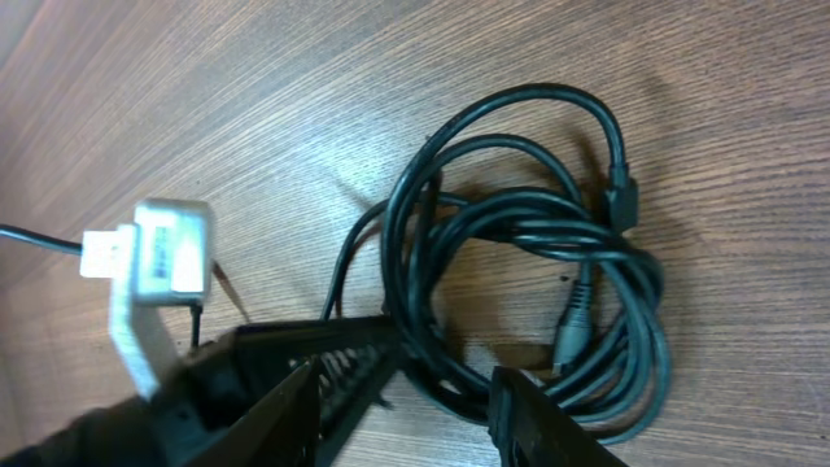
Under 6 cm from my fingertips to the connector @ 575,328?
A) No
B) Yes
A)
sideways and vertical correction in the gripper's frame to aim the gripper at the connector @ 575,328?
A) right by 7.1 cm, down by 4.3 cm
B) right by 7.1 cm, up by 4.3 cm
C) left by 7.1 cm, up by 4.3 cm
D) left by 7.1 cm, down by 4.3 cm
A)
